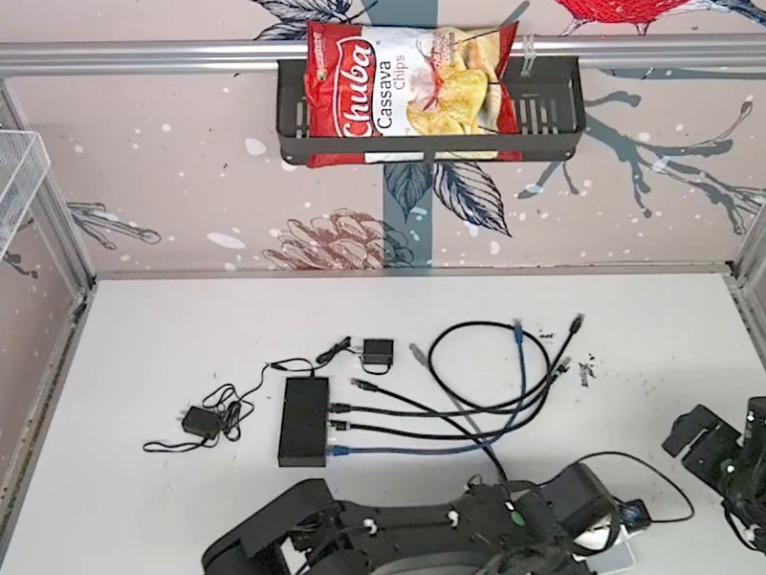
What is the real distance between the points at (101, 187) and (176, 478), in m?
0.508
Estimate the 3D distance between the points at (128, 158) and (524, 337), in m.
0.702
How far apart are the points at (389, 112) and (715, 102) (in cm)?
51.6
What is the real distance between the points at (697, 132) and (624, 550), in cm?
65.4
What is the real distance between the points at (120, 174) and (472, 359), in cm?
65.2
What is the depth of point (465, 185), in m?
1.178
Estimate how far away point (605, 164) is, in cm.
114.2
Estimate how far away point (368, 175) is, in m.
1.156
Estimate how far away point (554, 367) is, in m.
1.098
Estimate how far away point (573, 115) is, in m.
0.960
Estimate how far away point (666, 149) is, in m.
1.129
